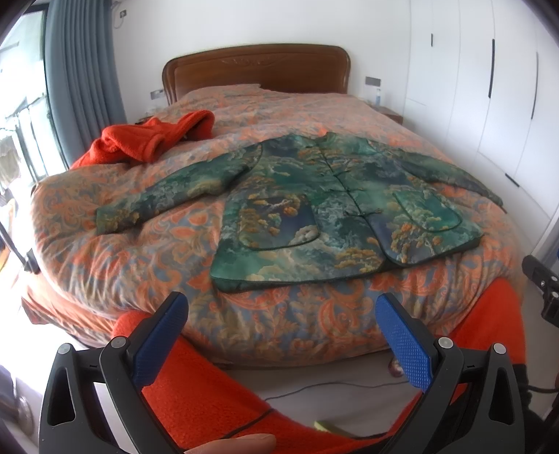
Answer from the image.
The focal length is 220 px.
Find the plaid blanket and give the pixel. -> I can't spot any plaid blanket.
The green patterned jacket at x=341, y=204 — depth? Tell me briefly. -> 0.426 m or so.
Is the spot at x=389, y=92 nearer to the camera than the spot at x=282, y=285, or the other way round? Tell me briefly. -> Going with the spot at x=282, y=285.
